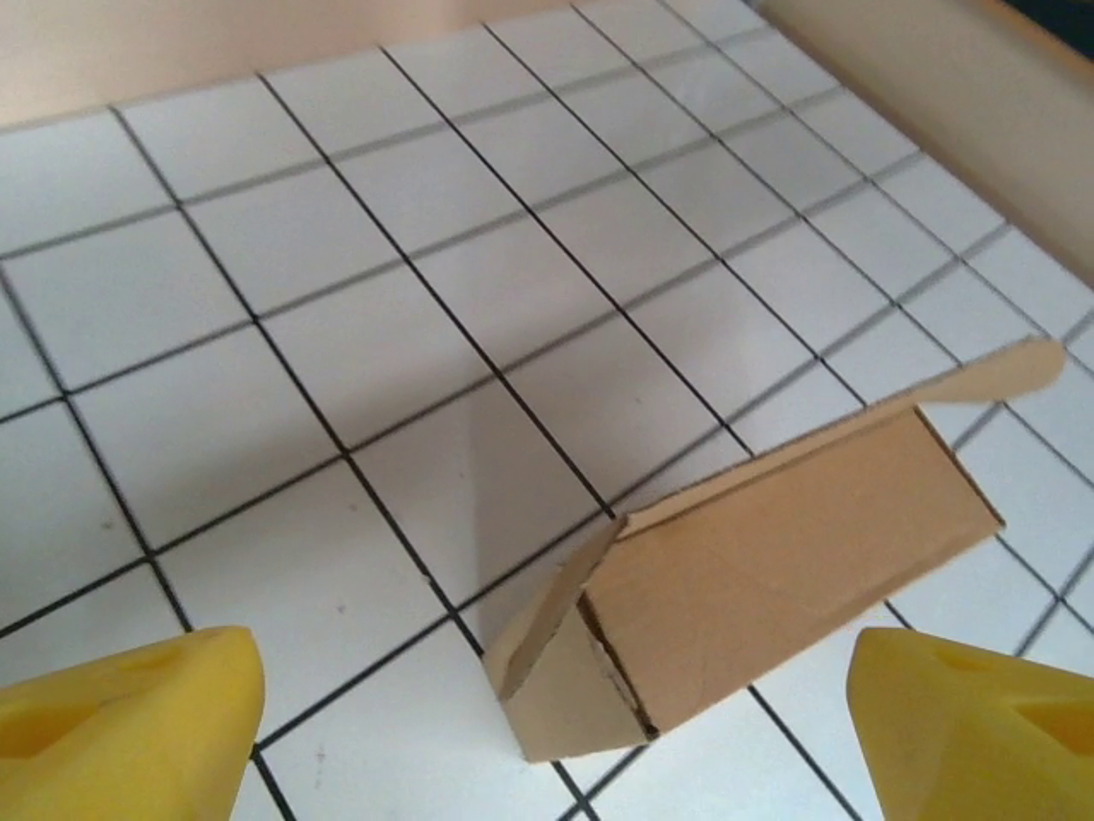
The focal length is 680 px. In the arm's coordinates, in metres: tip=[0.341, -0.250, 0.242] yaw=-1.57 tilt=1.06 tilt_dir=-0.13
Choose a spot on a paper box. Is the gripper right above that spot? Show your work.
Paper box: pixel (720, 580)
Going straight down, the gripper lands at: (424, 788)
Error right in the picture ≈ 0.069 m
Error up in the picture ≈ 0.044 m
Picture right, in the arm's axes = (cos(yaw), sin(yaw)) = (cos(-1.57), sin(-1.57)) = (0.001, -1.000)
Picture up, in the arm's axes = (-sin(yaw), cos(yaw)) = (1.000, 0.001)
Move = error right × picture right + error up × picture up = 0.069 × (0.001, -1.000) + 0.044 × (1.000, 0.001) = (0.044, -0.069) m
Goal = tip + move = (0.341, -0.250) + (0.044, -0.069) = (0.385, -0.319) m
Distance to move = √(0.044² + (-0.069)²) = 0.082 m
Lined up (within 0.02 m)? 0.082 ≥ 0.02, so no
